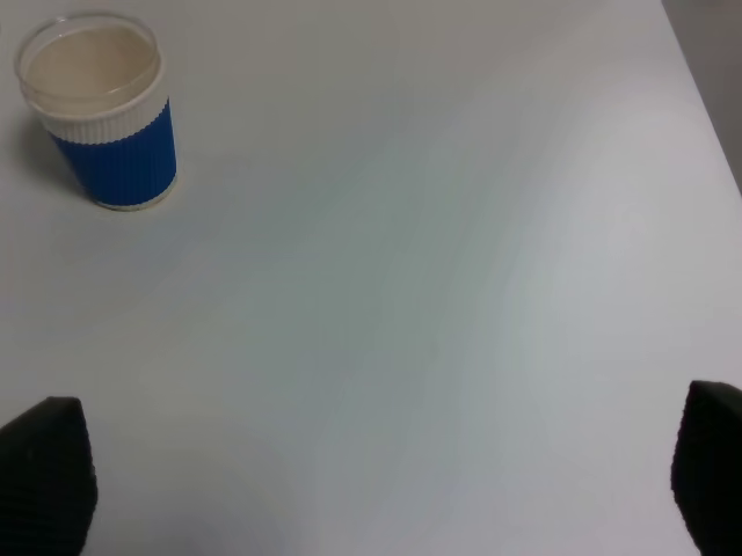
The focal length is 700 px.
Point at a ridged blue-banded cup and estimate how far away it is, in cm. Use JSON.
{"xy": [91, 66], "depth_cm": 38.4}
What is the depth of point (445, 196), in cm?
45.4
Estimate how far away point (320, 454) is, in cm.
34.6
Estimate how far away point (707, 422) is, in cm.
11.2
